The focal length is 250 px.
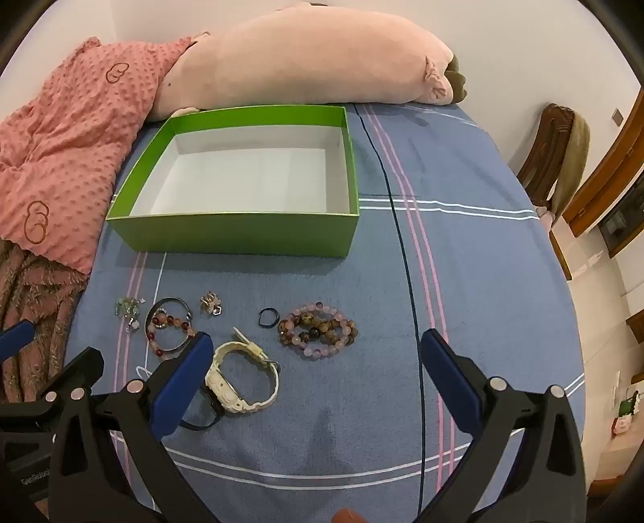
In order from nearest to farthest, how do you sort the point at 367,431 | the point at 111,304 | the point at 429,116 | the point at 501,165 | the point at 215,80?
the point at 367,431 → the point at 111,304 → the point at 215,80 → the point at 501,165 → the point at 429,116

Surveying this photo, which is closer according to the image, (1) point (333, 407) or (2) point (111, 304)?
(1) point (333, 407)

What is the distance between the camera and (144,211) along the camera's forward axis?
274 millimetres

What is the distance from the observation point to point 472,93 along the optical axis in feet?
1.902

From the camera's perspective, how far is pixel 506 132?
68.4cm

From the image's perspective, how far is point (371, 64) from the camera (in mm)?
333

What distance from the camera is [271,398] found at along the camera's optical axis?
179 mm

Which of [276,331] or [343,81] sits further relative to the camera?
[343,81]

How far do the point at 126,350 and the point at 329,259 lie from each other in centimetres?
25.8

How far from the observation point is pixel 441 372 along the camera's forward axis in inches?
3.32

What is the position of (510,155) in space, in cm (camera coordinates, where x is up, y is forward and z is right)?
(47.9, 78.5, 86.5)

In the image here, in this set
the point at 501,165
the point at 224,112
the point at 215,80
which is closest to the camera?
the point at 224,112

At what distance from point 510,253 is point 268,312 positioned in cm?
34.4

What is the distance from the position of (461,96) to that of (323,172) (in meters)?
0.500

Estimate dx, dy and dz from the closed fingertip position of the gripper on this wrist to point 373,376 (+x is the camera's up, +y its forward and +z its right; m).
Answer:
(-0.072, 0.084, 0.052)

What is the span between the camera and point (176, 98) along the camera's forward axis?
0.348 meters

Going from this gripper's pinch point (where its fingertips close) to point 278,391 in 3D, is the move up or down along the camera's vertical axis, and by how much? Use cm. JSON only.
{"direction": "down", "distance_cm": 8.2}

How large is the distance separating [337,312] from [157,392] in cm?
18.5

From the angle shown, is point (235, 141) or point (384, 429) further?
point (235, 141)

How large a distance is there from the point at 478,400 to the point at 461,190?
365 millimetres

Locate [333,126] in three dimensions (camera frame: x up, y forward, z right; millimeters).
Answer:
(201, 325, 22)

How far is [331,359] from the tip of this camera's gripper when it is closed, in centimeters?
10.7

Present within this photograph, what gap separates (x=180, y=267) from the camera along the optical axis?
0.256 meters

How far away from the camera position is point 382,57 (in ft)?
1.064

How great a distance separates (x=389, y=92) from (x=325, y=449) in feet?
1.838

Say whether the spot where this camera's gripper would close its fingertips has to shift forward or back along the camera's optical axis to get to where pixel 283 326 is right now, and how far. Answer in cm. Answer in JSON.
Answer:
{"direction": "forward", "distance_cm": 9.4}

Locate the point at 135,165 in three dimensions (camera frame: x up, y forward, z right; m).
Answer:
(0.124, 0.235, -0.233)
